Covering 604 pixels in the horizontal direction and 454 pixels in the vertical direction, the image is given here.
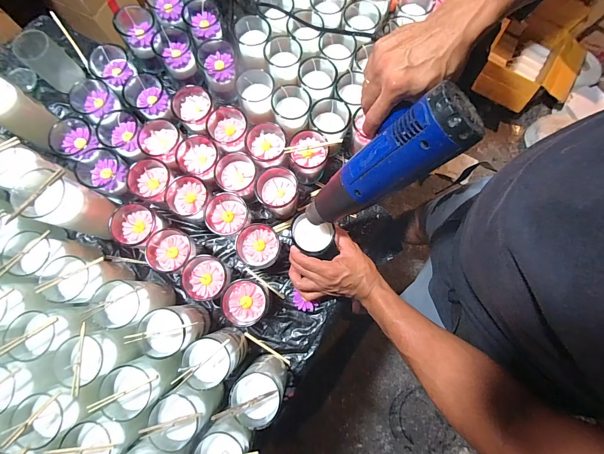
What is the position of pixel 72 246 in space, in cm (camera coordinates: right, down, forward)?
(-38.9, 3.3, 49.2)

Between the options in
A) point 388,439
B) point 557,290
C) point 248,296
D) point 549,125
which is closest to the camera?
point 557,290

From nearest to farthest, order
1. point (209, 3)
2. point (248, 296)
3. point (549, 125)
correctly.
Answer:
1. point (248, 296)
2. point (209, 3)
3. point (549, 125)

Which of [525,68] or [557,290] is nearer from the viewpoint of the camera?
[557,290]

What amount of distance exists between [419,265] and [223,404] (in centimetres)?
98.5

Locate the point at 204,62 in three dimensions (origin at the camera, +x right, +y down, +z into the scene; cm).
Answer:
(-18.7, -31.6, 55.8)

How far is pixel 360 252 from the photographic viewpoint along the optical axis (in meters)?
0.47

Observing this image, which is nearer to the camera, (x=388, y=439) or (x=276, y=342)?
(x=276, y=342)

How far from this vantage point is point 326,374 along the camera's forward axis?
3.723ft

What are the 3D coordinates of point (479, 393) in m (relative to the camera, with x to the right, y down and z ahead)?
(0.192, 0.180, 0.315)

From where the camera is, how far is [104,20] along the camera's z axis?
1.27 m

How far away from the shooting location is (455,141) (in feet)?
0.90

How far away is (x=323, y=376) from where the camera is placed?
3.716ft

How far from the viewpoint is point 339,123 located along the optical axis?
0.54 metres

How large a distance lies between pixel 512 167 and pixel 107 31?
1.69m

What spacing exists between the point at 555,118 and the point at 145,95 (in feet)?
5.34

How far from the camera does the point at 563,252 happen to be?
0.777 ft

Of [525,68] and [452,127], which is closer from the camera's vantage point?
[452,127]

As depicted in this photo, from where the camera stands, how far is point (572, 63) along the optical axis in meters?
1.34

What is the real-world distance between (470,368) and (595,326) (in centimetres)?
16.5

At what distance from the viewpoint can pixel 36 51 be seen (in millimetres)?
557

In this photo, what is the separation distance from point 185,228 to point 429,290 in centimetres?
45.9

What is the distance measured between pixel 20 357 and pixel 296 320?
0.40 metres
